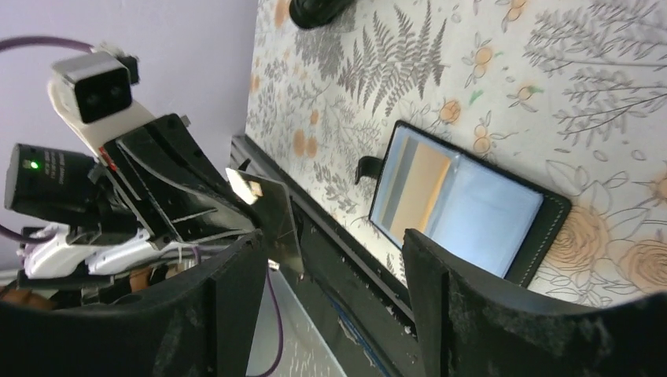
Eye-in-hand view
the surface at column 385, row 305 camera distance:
13.0 in
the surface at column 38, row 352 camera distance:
1.6 in
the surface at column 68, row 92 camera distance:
9.2 in
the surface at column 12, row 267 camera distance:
26.3 in
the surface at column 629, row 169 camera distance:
6.5 in
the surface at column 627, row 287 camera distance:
6.6 in
